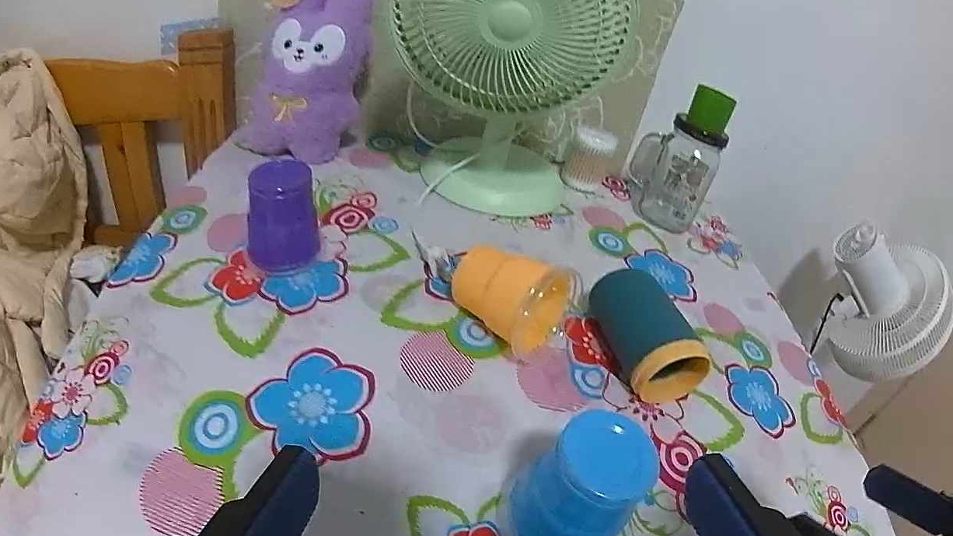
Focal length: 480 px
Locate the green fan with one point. [513, 47]
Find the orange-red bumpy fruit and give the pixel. not in the image
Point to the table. [128, 397]
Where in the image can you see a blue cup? [575, 495]
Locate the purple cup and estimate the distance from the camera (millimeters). [281, 218], 342 mm
